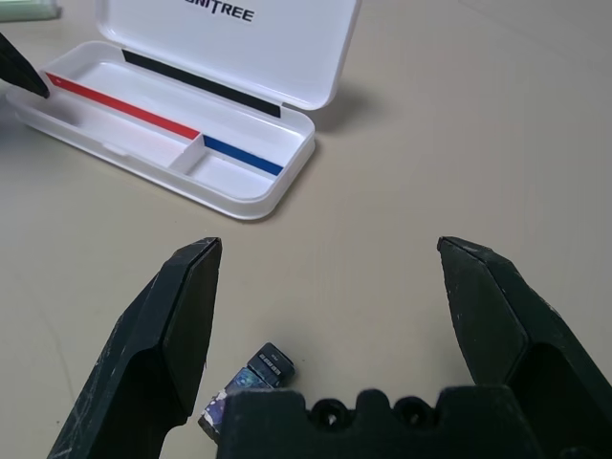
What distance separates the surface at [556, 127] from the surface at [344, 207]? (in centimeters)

Roughly 18.7cm in a straight line.

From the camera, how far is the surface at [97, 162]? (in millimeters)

The depth is 231mm.

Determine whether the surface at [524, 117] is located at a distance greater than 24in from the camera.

no

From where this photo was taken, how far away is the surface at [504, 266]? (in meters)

Its depth is about 0.092m.

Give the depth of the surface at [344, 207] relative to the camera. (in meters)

Around 0.226m.

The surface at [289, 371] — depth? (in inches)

Roughly 6.3in.

